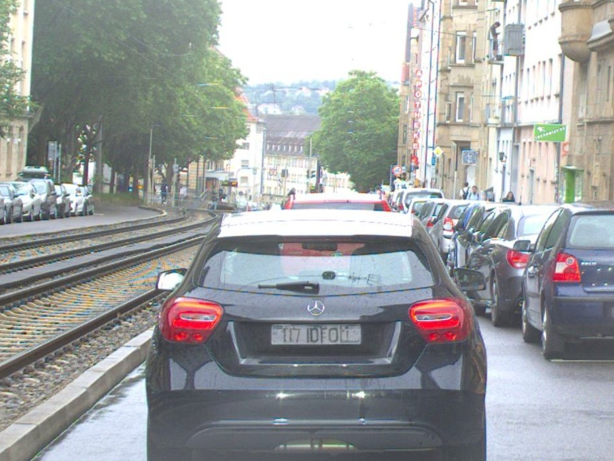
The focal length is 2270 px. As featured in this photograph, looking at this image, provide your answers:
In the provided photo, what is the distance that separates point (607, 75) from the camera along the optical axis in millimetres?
64626

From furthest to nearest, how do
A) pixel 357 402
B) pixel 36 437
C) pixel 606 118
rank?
1. pixel 606 118
2. pixel 36 437
3. pixel 357 402

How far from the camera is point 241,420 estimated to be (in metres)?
11.0

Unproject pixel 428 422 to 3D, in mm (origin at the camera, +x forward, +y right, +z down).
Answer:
(10992, 589, 927)

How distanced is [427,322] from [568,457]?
2.69 m

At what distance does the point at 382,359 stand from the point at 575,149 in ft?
204

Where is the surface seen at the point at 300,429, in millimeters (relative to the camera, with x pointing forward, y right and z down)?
(11045, -34, 962)

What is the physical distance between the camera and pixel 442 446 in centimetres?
1100

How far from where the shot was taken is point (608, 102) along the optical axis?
204 feet

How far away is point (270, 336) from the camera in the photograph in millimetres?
11106

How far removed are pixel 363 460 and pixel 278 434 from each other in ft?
1.57

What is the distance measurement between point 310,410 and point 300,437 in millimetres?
172

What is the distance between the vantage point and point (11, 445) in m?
13.2

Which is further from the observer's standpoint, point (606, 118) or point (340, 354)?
point (606, 118)

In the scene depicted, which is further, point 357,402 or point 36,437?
point 36,437

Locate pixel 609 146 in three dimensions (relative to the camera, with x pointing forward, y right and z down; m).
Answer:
(60.13, 8.04, -2.23)

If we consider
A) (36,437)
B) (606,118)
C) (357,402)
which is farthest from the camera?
(606,118)

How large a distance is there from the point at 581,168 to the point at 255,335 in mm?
59448

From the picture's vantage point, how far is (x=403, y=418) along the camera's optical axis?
1095cm

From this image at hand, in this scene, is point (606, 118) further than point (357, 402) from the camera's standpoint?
Yes

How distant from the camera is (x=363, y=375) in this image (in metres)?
11.0

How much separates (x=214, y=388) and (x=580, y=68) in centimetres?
6234

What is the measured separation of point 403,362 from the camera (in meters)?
11.0
